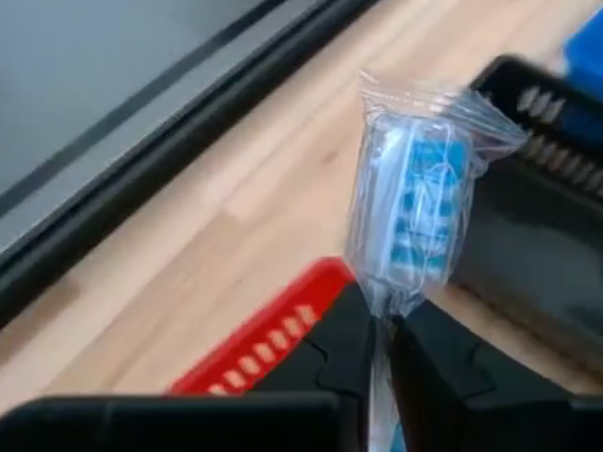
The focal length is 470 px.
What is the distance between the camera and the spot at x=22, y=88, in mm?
Roughly 1494 mm.
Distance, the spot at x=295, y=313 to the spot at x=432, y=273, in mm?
The distance is about 86 mm.
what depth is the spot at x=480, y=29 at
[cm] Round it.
Somewhere near 31 cm.
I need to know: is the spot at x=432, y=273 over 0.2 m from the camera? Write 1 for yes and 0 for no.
0
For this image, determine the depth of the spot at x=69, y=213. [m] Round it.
It's roughly 0.24 m from the lens.
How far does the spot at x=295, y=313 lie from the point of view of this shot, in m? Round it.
Around 0.17 m.
